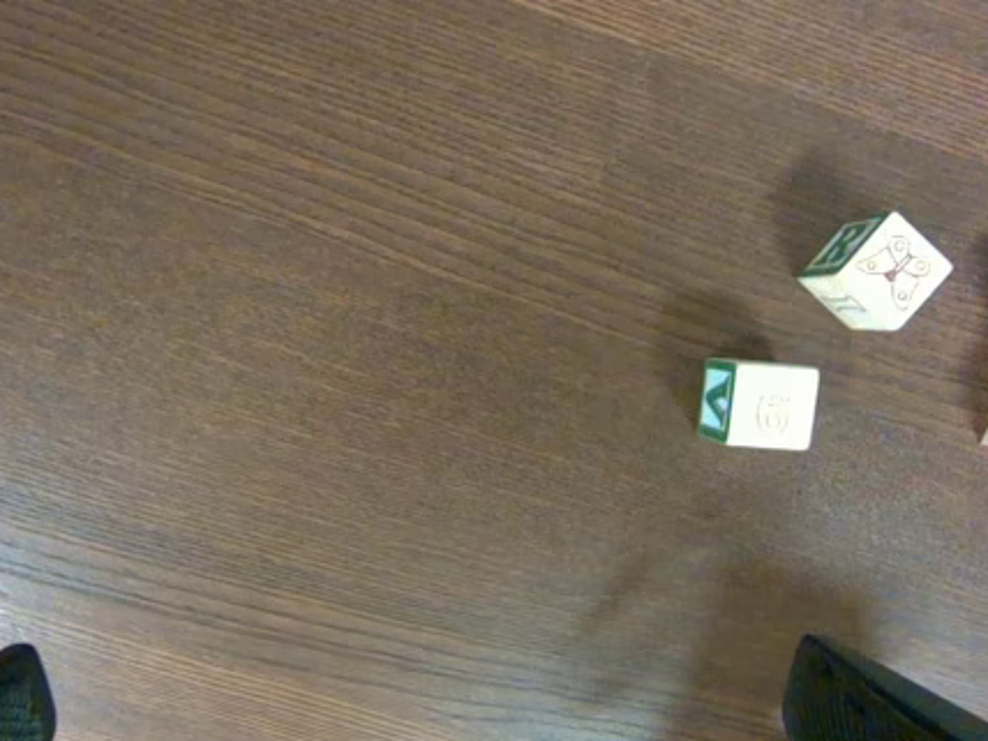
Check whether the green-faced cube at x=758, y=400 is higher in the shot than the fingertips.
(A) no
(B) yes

B

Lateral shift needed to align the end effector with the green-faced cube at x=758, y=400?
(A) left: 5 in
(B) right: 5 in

B

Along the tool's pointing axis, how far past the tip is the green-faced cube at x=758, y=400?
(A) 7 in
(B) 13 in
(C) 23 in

A

